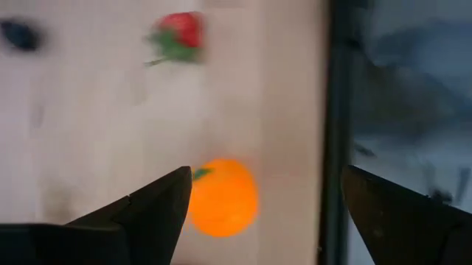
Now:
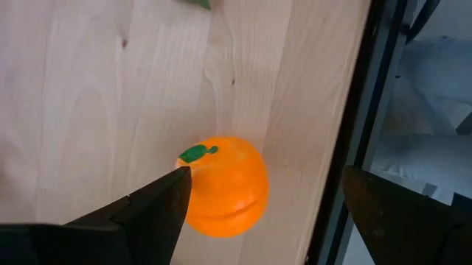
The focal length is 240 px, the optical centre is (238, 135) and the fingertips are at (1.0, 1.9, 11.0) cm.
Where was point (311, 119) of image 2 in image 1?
[295, 131]
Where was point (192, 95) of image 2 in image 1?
[196, 128]
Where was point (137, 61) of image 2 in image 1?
[152, 108]
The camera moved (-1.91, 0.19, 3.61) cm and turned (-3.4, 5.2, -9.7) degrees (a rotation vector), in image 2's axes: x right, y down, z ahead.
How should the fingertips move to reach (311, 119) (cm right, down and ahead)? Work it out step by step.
In image 1: (295, 131)
Lens distortion: small
With the camera's turn undone = (295, 131) rotated by (3.4, -5.2, 9.7) degrees = (274, 125)
Parallax in x = 274 − 311 = -37 px
Pixels from centre = 274 − 238 = 36 px
Depth = (focal length × move right − pixels from centre × move ahead) / parallax = (240 × (-1.91) − 36 × 3.61) / (-37) = (-458.4 − 129.96) / (-37) = -588.36 / (-37) = 15.9 cm
Right of the camera = (x − centre x) × depth / focal length = (311 − 238) × 15.9 / 240 = 4.8 cm
Down from the camera = (y − centre y) × depth / focal length = (119 − 135) × 15.9 / 240 = -1.1 cm
From the fingertips = (right, down, depth) − fingertips = (4.8, -1.1, 15.9) − (1.0, 1.9, 11.0) = (3.8, -3.0, 4.9) cm
Between the fingers? no
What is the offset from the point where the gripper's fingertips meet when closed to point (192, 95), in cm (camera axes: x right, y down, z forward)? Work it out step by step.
In image 1: (196, 128)
Lens distortion: small
With the camera's turn undone = (196, 128) rotated by (3.4, -5.2, 9.7) degrees = (176, 104)
Parallax in x = 176 − 192 = -16 px
Pixels from centre = 176 − 238 = -62 px
Depth = (focal length × move right − pixels from centre × move ahead) / parallax = (240 × (-1.91) − (-62) × 3.61) / (-16) = (-458.4 − (-223.82)) / (-16) = -234.58 / (-16) = 14.7 cm
Right of the camera = (x − centre x) × depth / focal length = (192 − 238) × 14.7 / 240 = -2.8 cm
Down from the camera = (y − centre y) × depth / focal length = (95 − 135) × 14.7 / 240 = -2.5 cm
From the fingertips = (right, down, depth) − fingertips = (-2.8, -2.5, 14.7) − (1.0, 1.9, 11.0) = (-3.8, -4.4, 3.7) cm
Between the fingers? no
